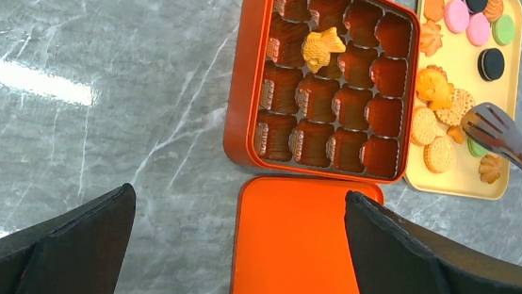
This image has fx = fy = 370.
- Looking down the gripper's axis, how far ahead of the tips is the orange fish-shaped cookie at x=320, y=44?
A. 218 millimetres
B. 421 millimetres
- A.
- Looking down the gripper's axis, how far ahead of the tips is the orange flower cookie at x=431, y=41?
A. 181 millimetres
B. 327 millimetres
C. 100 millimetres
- B.
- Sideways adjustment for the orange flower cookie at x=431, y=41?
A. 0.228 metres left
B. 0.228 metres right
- B.
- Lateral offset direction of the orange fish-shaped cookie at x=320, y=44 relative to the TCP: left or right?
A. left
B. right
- B.
